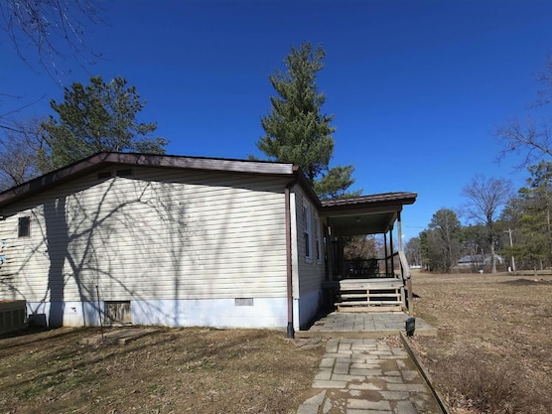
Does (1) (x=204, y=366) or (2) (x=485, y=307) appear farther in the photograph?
(2) (x=485, y=307)

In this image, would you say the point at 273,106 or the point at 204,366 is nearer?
the point at 204,366

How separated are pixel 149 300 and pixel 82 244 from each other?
2276 mm

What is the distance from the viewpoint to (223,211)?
8141mm

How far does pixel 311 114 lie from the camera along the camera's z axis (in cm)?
2323

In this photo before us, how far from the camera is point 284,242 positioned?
25.0 ft

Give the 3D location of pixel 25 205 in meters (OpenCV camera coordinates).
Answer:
(-6.51, -0.05, 9.82)

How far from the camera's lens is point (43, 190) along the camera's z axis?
380 inches

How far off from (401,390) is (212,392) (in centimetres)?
210

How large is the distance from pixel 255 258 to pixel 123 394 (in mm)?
3856

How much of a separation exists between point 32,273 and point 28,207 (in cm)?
169

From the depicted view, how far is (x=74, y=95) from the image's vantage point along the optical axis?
21.5m

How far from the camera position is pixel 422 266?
75.6 metres

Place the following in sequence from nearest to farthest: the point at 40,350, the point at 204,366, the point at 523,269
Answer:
the point at 204,366 < the point at 40,350 < the point at 523,269

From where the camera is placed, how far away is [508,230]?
49497 millimetres

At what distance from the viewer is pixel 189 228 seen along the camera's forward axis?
838cm

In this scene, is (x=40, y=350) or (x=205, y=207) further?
(x=205, y=207)

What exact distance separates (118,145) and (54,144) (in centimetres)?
352

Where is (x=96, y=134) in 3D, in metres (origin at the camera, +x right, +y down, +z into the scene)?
(-10.71, -4.33, 22.61)

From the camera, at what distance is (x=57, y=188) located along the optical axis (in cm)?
958

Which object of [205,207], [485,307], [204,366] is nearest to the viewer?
[204,366]

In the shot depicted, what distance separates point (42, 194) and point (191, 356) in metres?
6.64

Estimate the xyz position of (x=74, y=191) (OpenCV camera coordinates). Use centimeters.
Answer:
(-500, -40, 941)
